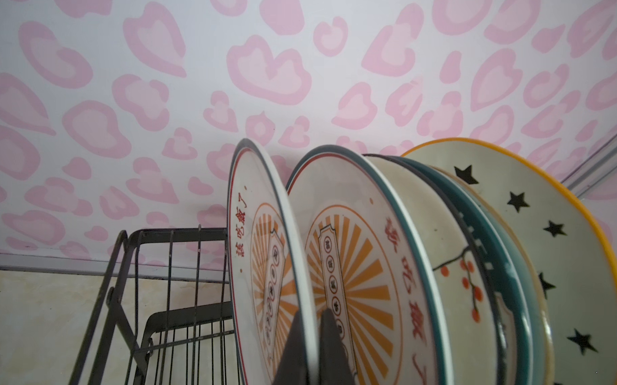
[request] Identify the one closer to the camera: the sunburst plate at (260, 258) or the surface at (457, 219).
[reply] surface at (457, 219)
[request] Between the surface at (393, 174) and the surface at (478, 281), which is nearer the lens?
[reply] surface at (478, 281)
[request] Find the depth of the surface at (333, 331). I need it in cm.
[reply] 7.3
